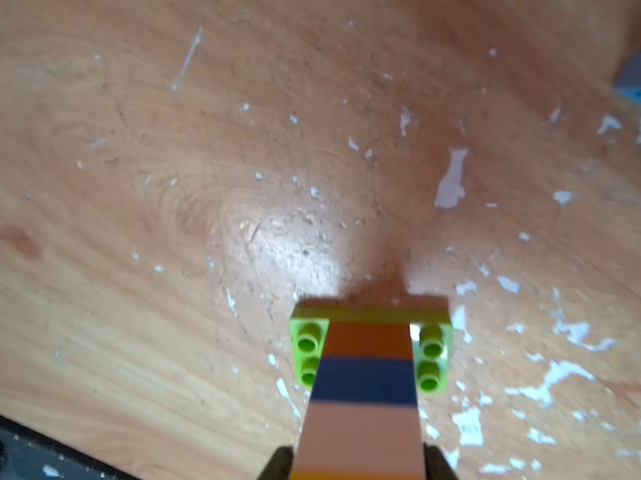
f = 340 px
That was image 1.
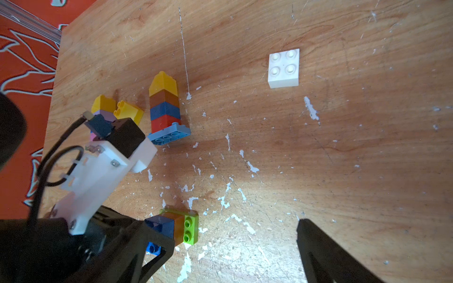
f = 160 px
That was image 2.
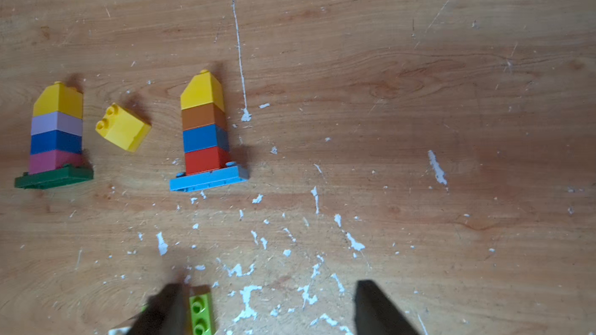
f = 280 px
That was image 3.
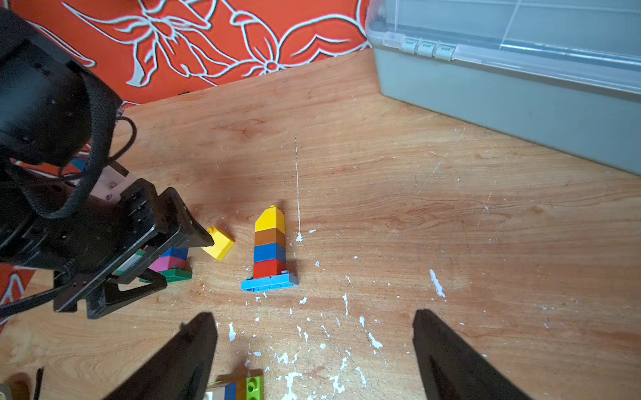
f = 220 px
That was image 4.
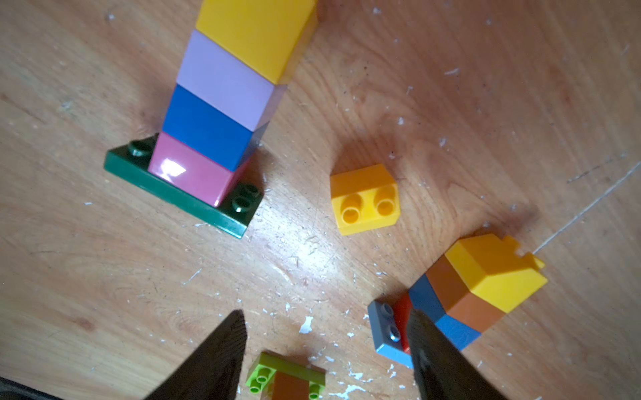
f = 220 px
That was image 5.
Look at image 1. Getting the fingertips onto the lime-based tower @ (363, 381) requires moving 0.4 cm to the right, 1.3 cm up and 1.6 cm forward.
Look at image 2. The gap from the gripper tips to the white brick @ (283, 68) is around 16.2 cm.
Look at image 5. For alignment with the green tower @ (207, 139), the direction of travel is left.
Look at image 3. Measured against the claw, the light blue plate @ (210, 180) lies left.
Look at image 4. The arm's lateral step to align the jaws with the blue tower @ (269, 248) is 5.9 cm to the left.
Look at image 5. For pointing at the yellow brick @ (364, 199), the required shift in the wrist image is up.
